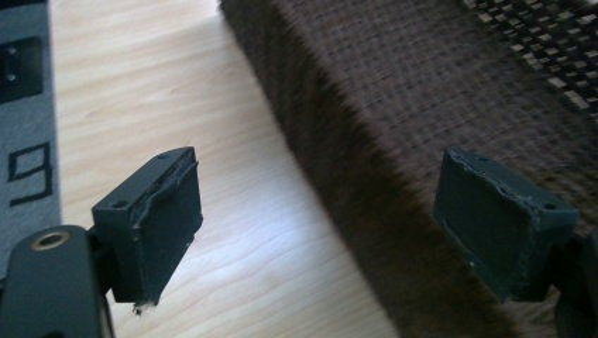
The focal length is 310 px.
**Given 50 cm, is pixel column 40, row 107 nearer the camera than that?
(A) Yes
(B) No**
B

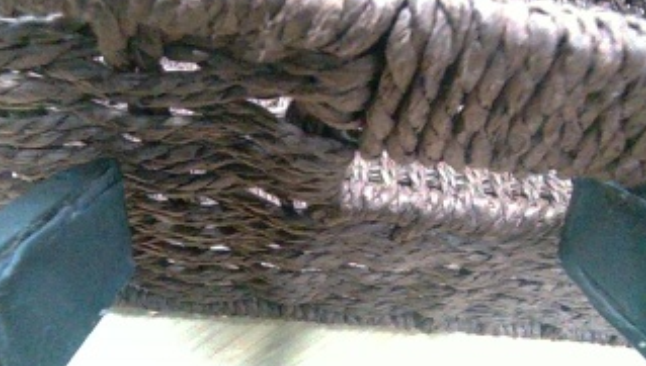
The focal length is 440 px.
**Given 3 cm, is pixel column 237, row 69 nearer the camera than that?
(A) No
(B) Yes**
A

